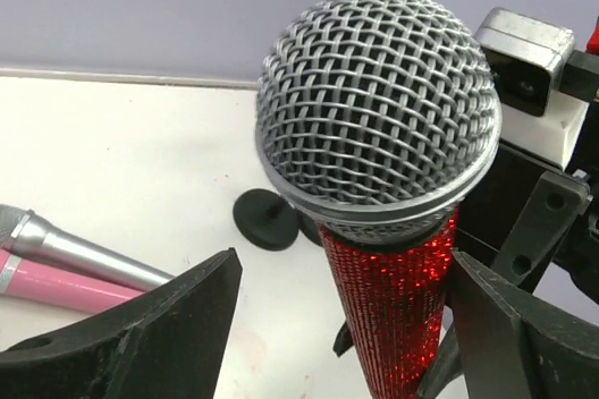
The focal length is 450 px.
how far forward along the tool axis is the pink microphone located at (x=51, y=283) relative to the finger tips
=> About 5.4 in.
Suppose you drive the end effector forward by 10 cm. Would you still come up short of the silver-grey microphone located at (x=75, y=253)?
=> Yes.
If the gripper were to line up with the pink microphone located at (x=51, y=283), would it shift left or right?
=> Left.
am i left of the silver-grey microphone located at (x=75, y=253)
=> No.
